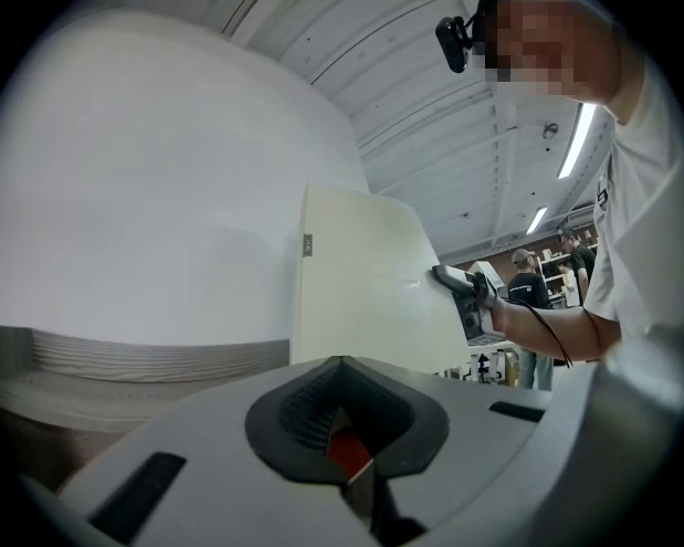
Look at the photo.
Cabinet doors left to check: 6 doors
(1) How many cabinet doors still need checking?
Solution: There are 6 doors left to check.
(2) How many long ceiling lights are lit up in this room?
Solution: Two lights
(3) Tell me which of the board at 360,282 and the surface at 342,181 is more distant from the lens.
Solution: the surface at 342,181
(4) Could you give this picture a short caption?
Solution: Gripper's view of a busy workshop
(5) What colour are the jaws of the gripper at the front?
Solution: The gripper's jaws are black.
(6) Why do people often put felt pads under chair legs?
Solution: Felt pads help keep the chair legs from scratching the floor.
